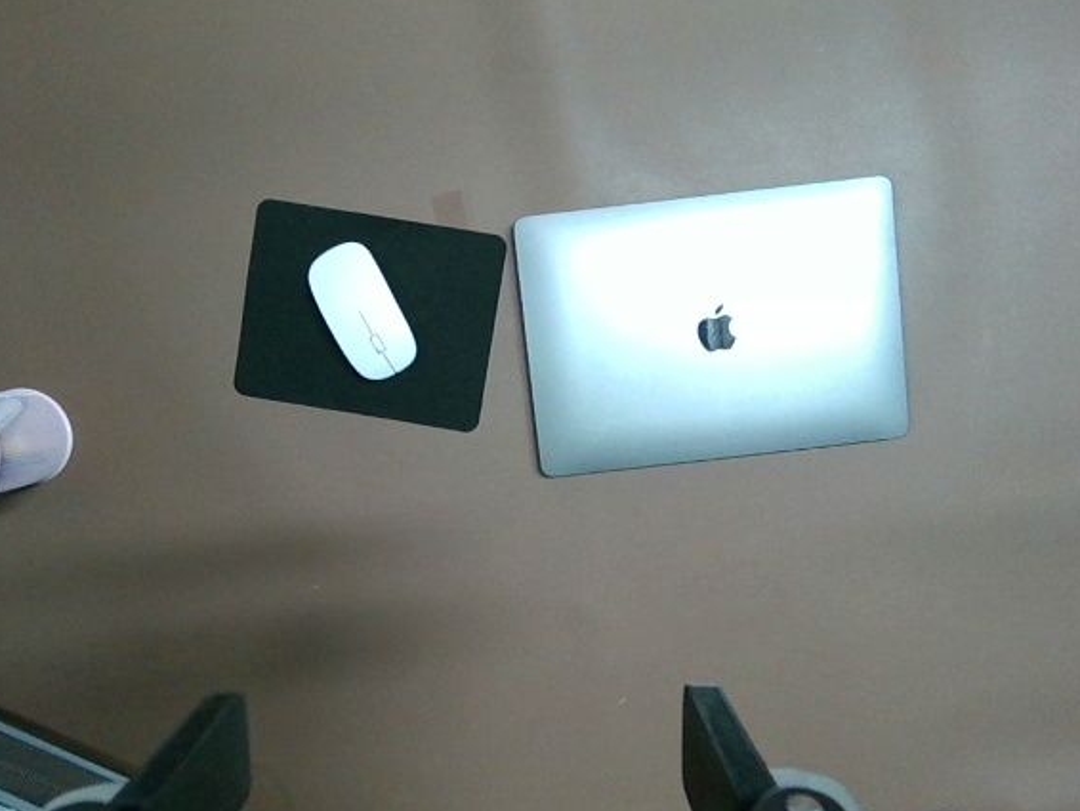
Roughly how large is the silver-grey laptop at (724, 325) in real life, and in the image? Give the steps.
Physical span ≈ 30.3 cm
Endpoints: (526, 348), (900, 305)
Span in pixels = √((900 − 526)² + (348 − 305)²) = 376 px
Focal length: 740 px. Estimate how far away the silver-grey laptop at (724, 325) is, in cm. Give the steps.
Distance = focal length × physical span ÷ span in pixels = 740 × 30.3 ÷ 376 = 59.6 cm
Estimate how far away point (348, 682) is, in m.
0.634
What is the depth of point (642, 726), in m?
0.631
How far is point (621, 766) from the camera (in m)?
0.635
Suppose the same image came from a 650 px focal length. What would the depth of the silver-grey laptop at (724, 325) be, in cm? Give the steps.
Distance = focal length × physical span ÷ span in pixels = 650 × 30.3 ÷ 376 = 52.4 cm
